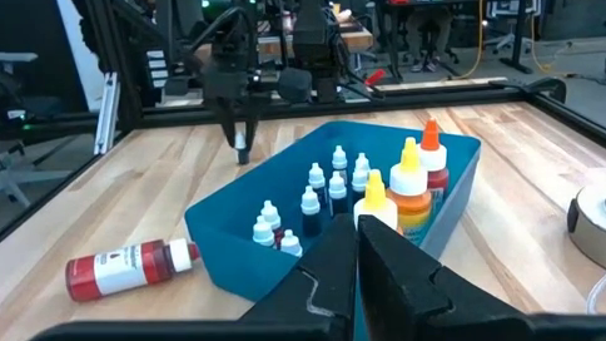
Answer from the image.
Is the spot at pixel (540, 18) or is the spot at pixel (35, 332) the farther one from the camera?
the spot at pixel (540, 18)

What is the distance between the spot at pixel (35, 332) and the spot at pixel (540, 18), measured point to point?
4.561 m

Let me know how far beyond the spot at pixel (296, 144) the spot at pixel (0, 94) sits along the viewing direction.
0.294 m

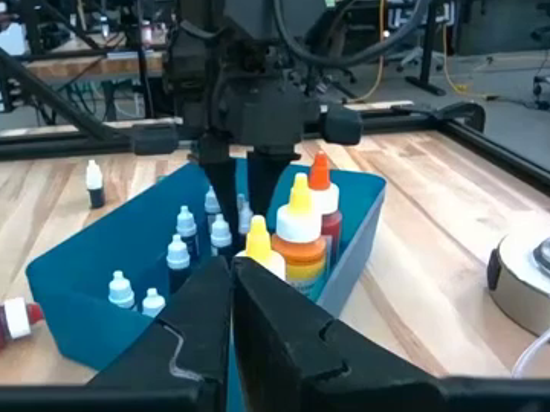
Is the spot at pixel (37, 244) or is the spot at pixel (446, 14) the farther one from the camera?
the spot at pixel (446, 14)

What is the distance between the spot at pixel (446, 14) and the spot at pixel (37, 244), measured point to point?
4.023 m

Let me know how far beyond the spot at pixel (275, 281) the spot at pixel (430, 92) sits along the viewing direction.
3.680 m

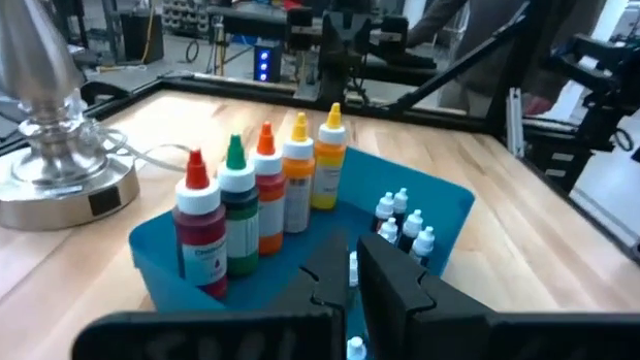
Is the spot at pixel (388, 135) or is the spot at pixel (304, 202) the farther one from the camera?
the spot at pixel (388, 135)

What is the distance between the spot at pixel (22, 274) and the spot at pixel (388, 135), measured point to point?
0.490 m

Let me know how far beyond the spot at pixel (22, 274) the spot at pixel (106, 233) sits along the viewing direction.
0.049 m

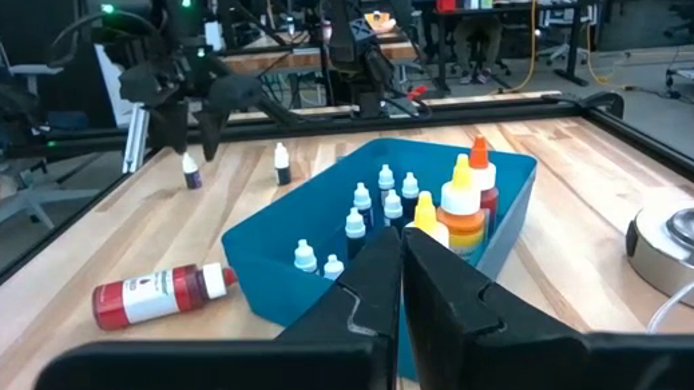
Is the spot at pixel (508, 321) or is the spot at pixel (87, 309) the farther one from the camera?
the spot at pixel (87, 309)

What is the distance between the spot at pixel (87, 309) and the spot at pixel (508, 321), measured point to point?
0.405 m

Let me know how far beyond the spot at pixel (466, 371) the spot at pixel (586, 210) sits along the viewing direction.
0.383 m

